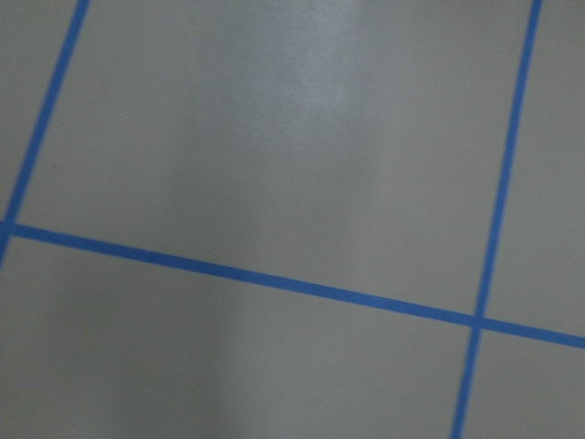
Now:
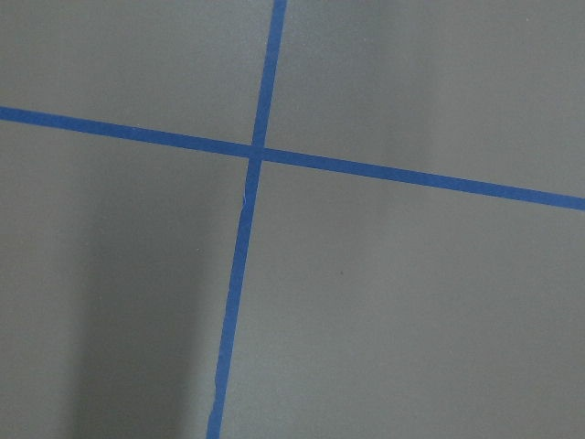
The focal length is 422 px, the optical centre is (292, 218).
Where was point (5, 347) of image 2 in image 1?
out of view
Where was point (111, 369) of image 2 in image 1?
out of view
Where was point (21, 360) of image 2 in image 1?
out of view
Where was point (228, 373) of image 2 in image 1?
out of view
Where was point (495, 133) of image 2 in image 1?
out of view
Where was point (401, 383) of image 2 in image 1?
out of view
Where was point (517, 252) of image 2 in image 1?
out of view
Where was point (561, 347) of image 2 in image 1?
out of view
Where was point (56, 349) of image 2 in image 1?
out of view
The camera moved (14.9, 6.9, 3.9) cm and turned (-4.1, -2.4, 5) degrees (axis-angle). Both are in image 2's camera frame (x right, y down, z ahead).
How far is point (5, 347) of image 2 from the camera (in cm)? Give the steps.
Same point in image 1: out of view, so can't triangulate
Depth ≈ 31.8 cm
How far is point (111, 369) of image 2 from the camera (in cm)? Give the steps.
Same point in image 1: out of view, so can't triangulate
Depth ≈ 32.3 cm
